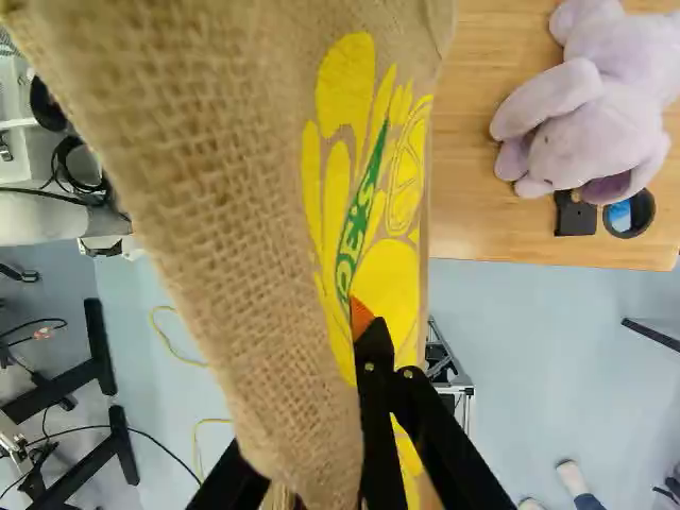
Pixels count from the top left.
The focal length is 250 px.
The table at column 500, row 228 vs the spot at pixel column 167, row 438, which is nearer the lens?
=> table at column 500, row 228
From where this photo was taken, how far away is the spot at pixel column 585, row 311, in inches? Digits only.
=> 44.8
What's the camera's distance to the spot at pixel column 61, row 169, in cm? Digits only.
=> 63.1
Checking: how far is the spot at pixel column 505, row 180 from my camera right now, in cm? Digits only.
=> 42.1
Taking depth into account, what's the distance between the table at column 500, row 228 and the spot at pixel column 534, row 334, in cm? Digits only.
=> 101.4
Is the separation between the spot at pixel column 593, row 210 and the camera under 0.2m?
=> No
